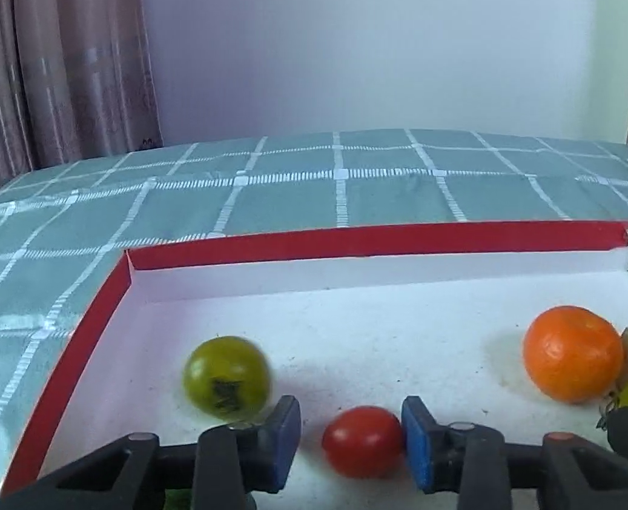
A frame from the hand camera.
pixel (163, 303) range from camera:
24 cm
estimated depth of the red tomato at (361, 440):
13 cm
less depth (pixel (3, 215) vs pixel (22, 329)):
pixel (22, 329)
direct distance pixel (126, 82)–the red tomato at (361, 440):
126 cm
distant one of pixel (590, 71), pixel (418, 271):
pixel (590, 71)
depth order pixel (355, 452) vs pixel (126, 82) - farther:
pixel (126, 82)
